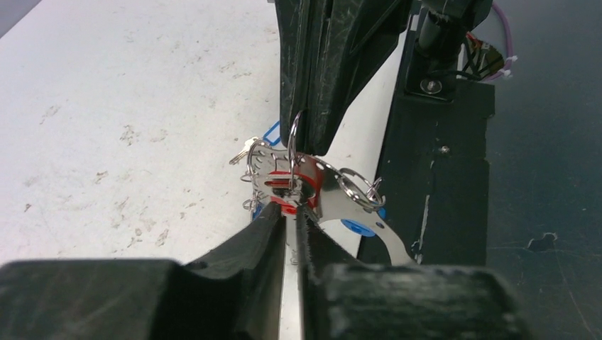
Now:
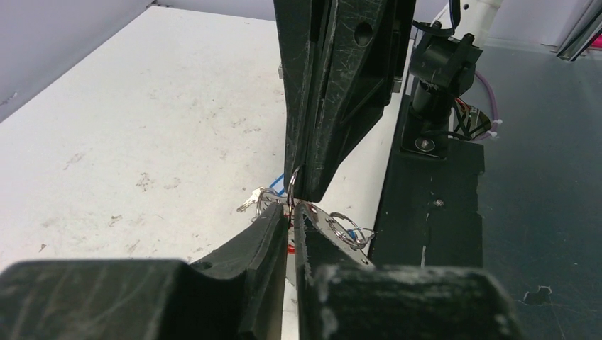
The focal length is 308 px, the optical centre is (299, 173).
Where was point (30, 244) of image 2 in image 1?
[14, 203]
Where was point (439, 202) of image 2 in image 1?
[444, 148]
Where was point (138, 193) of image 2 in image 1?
[123, 148]
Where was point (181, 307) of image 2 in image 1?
on the gripper
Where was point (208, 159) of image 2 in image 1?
[195, 108]
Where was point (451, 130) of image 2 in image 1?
[459, 69]
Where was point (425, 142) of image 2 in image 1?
[432, 83]
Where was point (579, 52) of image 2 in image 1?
out of view
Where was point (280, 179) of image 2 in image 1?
[275, 127]
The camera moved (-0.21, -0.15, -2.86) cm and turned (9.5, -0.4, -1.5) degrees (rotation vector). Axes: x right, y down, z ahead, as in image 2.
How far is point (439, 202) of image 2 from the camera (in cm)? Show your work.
Same point in image 1: (444, 148)
Lens distortion: small
Corrected for the turn = (444, 148) rotated by (-9.5, 0.4, 1.5) degrees = (447, 203)
Disparity in x = 447 - 439 = 8 px, too small to triangulate
Estimated depth ≈ 42.8 cm
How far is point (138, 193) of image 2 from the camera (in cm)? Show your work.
Same point in image 1: (123, 148)
Lens distortion: small
Corrected for the turn = (123, 148) rotated by (-9.5, 0.4, 1.5) degrees = (126, 195)
Disparity in x = 126 - 138 = -12 px
Pixels from centre = 126 - 299 = -173 px
Depth = (focal length * move right - pixels from centre * move ahead) / disparity = (308 * (-0.21) - (-173) * (-2.86)) / (-12) = (-64.68 - 494.78) / (-12) = -559.46 / (-12) = 46.6 cm
